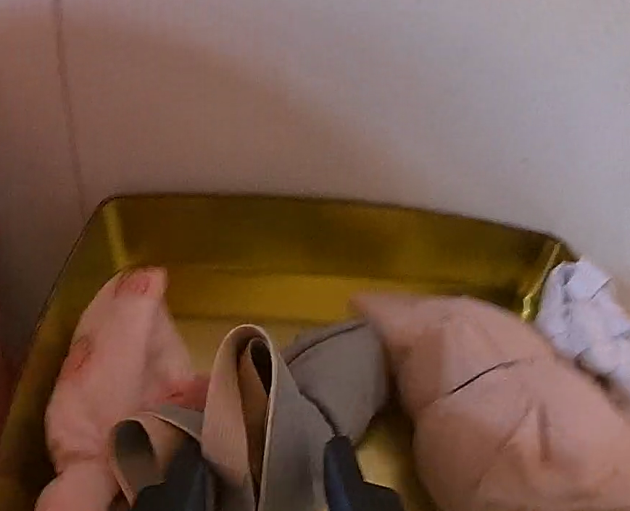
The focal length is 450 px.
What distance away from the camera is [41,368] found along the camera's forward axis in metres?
0.134

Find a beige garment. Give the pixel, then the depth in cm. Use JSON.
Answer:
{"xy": [516, 426], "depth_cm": 13.2}

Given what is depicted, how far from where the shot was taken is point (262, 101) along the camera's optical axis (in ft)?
0.685

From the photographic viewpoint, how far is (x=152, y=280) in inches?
6.83

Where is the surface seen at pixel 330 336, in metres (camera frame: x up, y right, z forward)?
(-0.032, 0.006, 0.174)

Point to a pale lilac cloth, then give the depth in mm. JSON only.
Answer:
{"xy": [603, 325], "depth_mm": 168}

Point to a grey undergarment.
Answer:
[277,397]

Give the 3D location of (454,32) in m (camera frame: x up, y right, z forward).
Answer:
(0.109, 0.068, 0.190)

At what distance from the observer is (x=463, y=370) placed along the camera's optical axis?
0.505 feet

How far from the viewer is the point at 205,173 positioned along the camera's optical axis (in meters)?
0.228

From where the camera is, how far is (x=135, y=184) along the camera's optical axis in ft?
0.749

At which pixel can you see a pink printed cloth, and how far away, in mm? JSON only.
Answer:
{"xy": [114, 361], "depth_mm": 142}

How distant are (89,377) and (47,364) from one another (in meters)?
0.022

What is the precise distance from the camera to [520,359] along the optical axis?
0.509 feet

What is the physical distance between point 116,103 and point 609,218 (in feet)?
0.996

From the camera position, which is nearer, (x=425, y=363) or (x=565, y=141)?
(x=425, y=363)

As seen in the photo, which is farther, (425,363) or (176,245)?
(176,245)

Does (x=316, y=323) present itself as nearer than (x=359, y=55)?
No

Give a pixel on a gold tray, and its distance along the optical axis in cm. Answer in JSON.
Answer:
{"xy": [320, 234], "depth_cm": 24.7}

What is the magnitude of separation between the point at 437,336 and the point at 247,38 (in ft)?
0.505

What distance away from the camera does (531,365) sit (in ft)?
0.498

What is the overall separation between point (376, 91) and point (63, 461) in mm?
204
